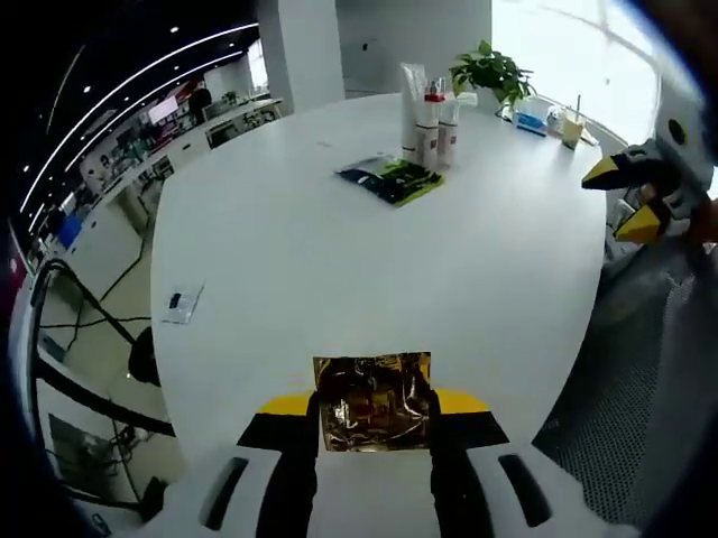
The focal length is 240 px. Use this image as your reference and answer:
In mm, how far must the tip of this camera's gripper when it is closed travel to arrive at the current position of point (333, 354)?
63

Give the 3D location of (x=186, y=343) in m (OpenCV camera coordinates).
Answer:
(-0.192, 0.062, 0.190)

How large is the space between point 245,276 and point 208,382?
0.123 meters

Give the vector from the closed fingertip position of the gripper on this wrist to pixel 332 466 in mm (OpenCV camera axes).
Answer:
(-23, 77, 4)

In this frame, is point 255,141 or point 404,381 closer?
point 404,381

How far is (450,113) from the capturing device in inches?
11.54

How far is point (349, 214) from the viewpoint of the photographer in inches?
11.34

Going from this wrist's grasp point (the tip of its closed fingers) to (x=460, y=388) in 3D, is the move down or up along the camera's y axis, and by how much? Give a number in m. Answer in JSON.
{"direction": "down", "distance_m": 0.028}

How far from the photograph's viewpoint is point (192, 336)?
0.640 ft

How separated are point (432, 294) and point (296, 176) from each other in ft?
1.041

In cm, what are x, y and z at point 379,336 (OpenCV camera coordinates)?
(0.8, 4.3, 18.9)

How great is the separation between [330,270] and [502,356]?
178 millimetres

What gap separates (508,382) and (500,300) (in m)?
0.079

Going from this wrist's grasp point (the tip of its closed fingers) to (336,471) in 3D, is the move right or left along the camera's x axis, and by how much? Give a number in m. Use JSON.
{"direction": "left", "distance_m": 0.021}

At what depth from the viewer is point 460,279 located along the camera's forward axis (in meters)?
0.217

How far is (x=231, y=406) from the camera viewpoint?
0.155 metres

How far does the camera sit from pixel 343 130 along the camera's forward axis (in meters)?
0.528

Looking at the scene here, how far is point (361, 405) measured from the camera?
0.330 ft

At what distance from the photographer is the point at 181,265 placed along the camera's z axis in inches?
10.40

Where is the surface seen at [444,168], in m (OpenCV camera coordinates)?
(0.128, -0.197, 0.357)

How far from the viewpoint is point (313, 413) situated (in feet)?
0.295

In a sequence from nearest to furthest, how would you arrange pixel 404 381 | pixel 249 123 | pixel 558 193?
pixel 404 381, pixel 558 193, pixel 249 123

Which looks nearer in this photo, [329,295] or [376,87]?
[329,295]

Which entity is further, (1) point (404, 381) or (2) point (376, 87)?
(2) point (376, 87)

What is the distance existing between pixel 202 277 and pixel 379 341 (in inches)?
9.13

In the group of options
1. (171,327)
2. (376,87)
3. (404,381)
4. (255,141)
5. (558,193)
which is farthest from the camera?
(376,87)
